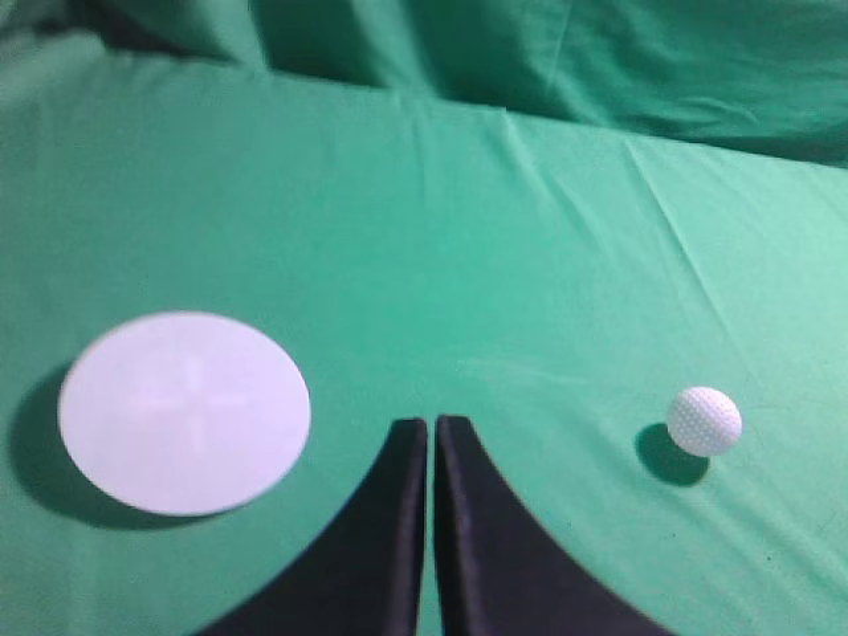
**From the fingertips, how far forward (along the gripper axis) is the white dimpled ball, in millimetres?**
around 218 millimeters

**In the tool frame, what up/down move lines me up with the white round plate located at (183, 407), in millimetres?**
down 99 millimeters

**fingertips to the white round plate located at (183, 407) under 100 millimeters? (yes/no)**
no

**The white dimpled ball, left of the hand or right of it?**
right

